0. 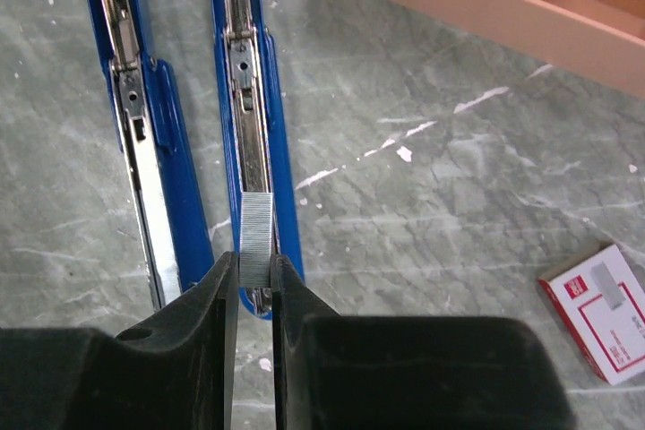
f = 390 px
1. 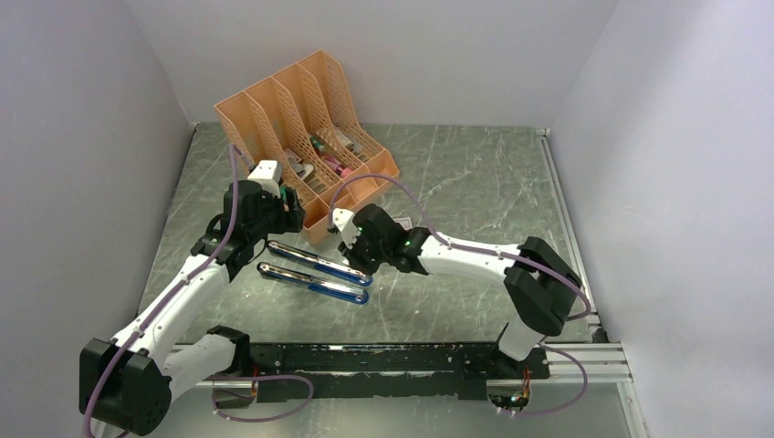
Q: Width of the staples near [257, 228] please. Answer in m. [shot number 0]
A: 0.012 meters
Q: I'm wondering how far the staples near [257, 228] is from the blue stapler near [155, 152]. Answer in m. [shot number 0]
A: 0.073 meters
